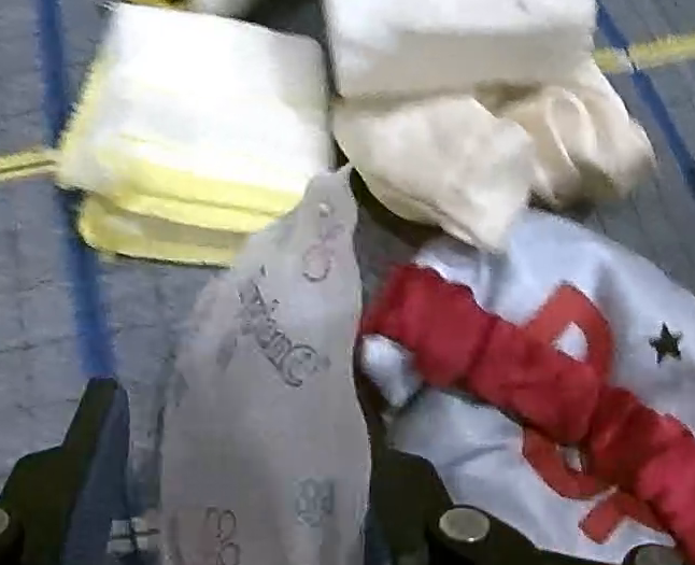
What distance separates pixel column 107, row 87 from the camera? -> Approx. 161 mm
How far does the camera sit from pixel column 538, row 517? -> Approx. 141 mm
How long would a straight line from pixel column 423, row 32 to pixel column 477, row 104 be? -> Approx. 24 mm
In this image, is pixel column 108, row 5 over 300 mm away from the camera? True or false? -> False
